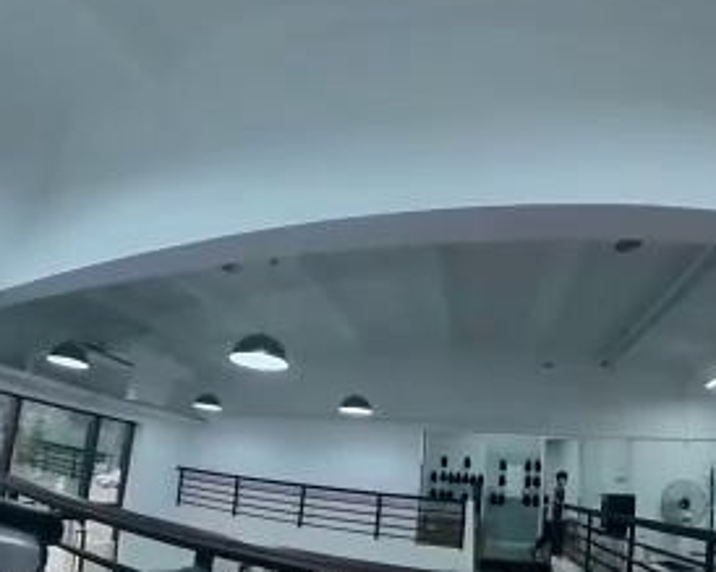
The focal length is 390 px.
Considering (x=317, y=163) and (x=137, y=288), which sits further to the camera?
(x=137, y=288)

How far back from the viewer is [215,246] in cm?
168.3

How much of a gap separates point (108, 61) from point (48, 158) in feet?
3.032

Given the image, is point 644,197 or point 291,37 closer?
point 644,197

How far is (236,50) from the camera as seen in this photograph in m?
2.365

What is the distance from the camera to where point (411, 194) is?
4.770 ft

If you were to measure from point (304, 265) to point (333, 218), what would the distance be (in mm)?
3026

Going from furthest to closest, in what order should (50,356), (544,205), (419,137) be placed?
(50,356), (419,137), (544,205)

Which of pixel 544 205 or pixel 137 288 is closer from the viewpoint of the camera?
pixel 544 205

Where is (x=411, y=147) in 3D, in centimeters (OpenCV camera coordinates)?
(21.2, -54.9, 157.7)

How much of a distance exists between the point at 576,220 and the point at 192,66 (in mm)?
2487

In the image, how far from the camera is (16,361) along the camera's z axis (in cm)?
424.5

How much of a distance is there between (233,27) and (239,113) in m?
0.686

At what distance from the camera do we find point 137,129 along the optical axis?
2.358 metres

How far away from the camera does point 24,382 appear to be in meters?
4.365

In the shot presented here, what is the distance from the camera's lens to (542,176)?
135.5cm

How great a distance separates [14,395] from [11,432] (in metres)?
0.583

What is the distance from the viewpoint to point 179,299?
5.248 meters

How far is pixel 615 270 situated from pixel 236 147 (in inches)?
154.64

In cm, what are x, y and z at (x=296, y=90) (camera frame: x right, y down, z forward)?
(-29.7, -101.3, 199.0)

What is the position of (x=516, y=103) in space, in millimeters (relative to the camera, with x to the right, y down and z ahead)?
(640, -761, 1570)

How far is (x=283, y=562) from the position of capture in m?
1.016

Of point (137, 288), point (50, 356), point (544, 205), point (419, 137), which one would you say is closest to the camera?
point (544, 205)
